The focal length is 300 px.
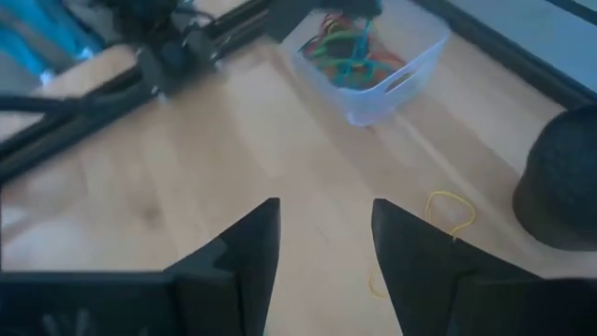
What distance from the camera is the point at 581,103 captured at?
1.102ft

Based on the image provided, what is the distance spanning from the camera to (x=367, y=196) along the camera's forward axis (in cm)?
35.3

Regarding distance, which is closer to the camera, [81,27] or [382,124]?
[382,124]

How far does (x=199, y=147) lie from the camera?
0.434 metres

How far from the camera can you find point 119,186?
16.96 inches

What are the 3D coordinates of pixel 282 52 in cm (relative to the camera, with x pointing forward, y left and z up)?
(48.2, 2.5, 18.3)

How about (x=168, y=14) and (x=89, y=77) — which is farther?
(x=89, y=77)

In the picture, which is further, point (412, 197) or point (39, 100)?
point (39, 100)

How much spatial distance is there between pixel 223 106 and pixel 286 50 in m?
0.135

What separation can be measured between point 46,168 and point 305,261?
444mm

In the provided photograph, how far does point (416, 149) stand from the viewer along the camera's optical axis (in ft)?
1.201

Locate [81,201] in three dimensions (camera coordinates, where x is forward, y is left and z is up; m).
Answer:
(0.433, 0.313, -0.049)

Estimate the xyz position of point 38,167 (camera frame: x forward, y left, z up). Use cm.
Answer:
(48.0, 41.6, 0.1)

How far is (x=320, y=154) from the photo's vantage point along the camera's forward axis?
0.389 m

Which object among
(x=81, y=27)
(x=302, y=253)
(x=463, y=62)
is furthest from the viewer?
(x=81, y=27)

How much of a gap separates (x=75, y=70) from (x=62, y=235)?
0.330 meters

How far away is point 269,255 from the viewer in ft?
0.282

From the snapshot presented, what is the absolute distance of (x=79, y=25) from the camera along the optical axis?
142.0cm

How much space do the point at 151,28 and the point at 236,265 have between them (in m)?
0.466

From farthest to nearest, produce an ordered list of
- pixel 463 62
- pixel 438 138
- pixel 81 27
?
pixel 81 27 > pixel 463 62 > pixel 438 138

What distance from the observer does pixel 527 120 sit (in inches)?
13.90

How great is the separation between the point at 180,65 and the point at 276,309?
38.0 centimetres

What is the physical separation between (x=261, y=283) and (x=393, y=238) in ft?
0.128
